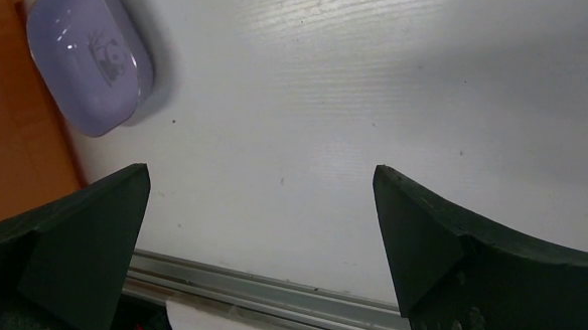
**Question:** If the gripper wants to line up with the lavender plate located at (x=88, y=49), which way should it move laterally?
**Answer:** left

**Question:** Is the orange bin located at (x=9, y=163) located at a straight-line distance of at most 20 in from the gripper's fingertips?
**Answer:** Yes.

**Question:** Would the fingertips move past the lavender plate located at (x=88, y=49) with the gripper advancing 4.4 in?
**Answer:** No.

